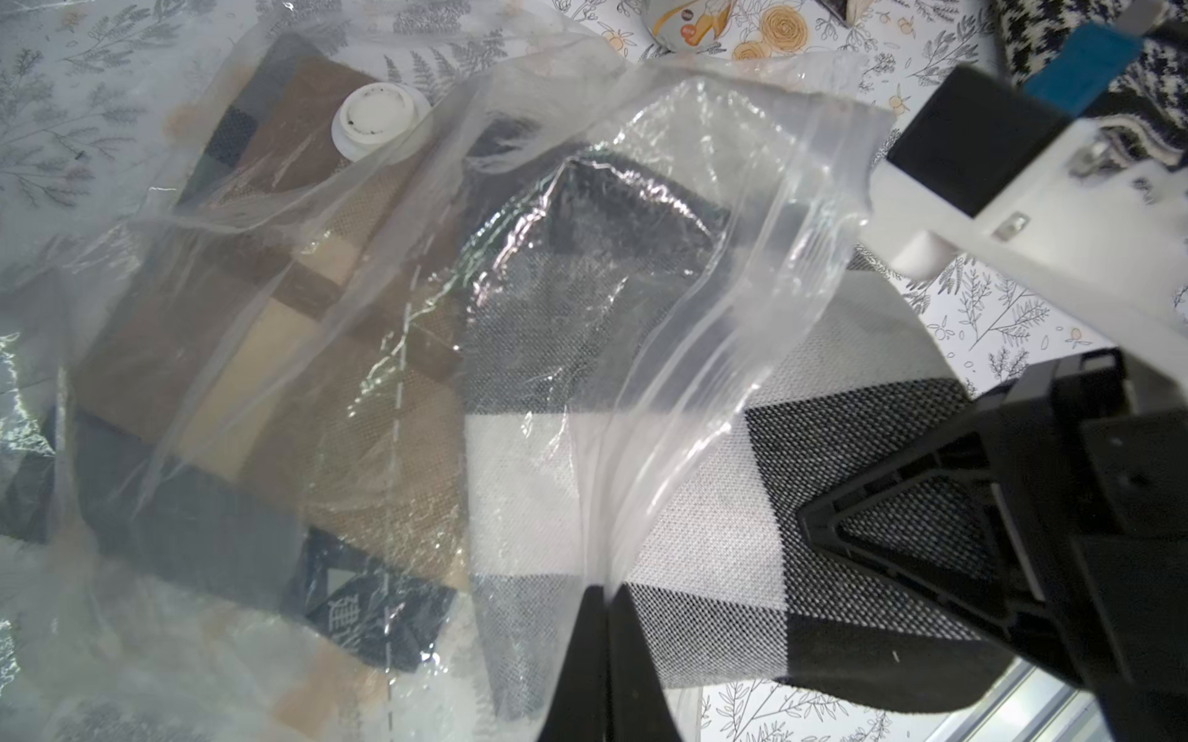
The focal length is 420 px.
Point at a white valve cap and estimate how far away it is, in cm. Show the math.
Location: (377, 118)
Endpoints: (332, 138), (419, 92)
Span in the image = √((419 − 332)² + (138 − 92)²) = 98 px
Real span ≈ 6.6 cm
Distance from the camera = focal length × real span ÷ span in the image = 420 × 6.6 ÷ 98 = 28.3 cm
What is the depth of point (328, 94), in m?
0.284
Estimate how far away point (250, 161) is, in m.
0.275
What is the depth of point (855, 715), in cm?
26.8
